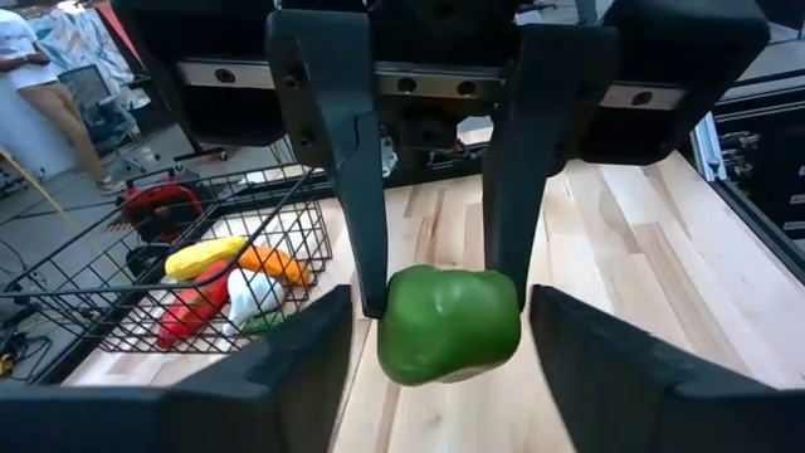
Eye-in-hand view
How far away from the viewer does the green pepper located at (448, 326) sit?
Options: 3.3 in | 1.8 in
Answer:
3.3 in
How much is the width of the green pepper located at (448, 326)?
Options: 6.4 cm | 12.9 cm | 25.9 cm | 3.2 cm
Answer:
3.2 cm
